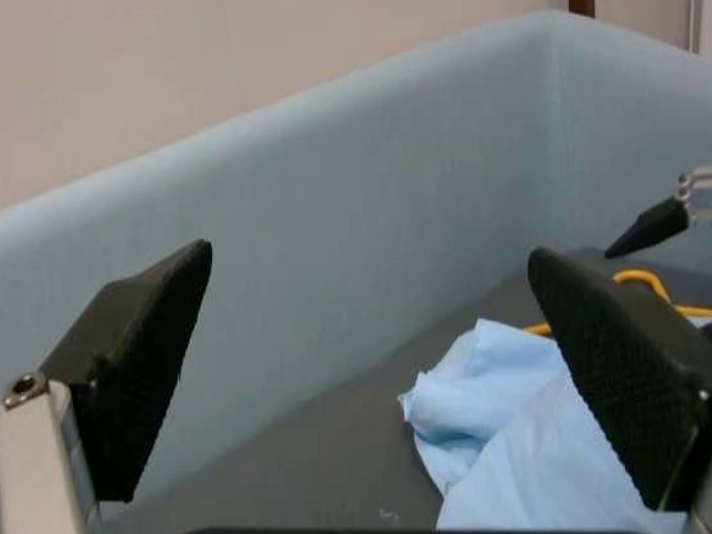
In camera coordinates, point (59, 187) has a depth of 23.1 inches.
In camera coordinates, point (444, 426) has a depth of 19.2 inches.
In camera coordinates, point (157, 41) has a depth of 23.1 inches.
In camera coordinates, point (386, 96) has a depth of 26.2 inches.
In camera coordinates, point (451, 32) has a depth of 30.3 inches.
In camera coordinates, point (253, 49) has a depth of 25.2 inches.
